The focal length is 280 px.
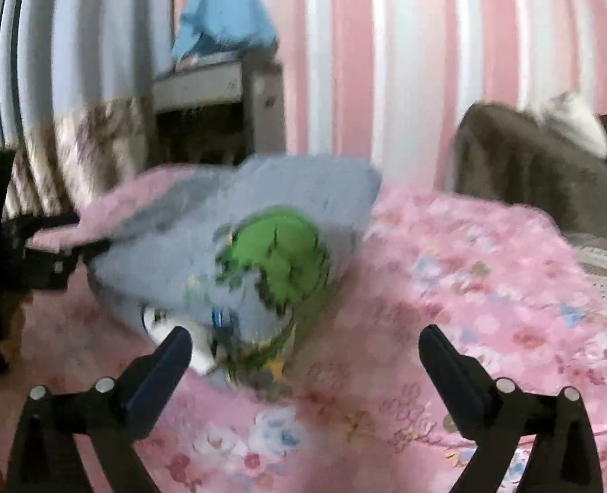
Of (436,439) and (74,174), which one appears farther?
(74,174)

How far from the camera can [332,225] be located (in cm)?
23.1

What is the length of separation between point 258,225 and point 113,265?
121 millimetres

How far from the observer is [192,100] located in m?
0.70

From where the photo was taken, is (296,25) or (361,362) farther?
(296,25)

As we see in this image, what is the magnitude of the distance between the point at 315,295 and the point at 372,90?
0.87 meters

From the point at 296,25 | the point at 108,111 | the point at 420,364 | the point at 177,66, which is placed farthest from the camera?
the point at 177,66

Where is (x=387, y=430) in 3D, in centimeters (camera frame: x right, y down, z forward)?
(5.5, 12.1, 14.8)

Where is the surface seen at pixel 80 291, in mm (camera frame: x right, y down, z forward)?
(-283, 58, 264)

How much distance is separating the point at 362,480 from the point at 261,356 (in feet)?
0.34

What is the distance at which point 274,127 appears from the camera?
900 mm

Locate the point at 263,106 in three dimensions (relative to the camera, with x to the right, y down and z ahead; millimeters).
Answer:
(-124, -437, 787)

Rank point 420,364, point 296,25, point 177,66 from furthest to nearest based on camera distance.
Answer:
point 177,66, point 296,25, point 420,364

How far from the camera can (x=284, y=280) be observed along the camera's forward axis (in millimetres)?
171

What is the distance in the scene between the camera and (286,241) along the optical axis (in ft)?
0.62

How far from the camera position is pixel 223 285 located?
0.16 m

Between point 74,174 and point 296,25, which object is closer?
point 74,174

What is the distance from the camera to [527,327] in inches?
7.76

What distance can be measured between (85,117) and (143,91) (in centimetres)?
35.7

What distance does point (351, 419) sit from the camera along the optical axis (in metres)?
0.16

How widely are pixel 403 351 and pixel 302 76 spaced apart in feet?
3.17

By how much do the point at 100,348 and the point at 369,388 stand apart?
0.24 meters

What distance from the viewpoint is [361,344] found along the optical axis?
213 millimetres
